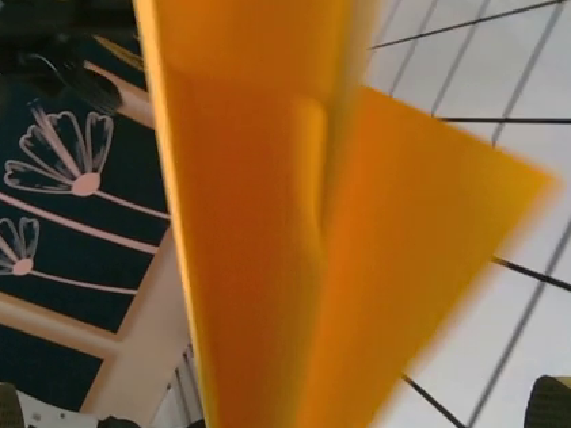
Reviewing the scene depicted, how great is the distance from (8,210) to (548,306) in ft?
2.25

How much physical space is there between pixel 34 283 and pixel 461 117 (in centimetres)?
62.0

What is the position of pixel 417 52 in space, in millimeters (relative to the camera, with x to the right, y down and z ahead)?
(141, -174, 580)

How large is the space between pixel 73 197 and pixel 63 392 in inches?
11.84

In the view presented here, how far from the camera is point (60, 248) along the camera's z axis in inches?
29.90

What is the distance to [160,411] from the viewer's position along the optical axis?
0.84 meters

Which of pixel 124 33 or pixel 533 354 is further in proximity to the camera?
pixel 533 354

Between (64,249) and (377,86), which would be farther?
(64,249)

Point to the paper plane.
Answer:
(250, 260)

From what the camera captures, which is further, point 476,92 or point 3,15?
point 476,92

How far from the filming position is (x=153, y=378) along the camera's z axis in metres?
0.84

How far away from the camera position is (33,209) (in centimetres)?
73.9

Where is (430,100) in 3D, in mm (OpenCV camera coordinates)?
(137, -107, 510)

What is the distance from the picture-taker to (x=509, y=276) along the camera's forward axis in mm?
338

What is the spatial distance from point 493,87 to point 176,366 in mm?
635

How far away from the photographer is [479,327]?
0.34 meters

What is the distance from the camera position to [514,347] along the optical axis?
1.027ft

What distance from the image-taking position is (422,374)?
0.37m
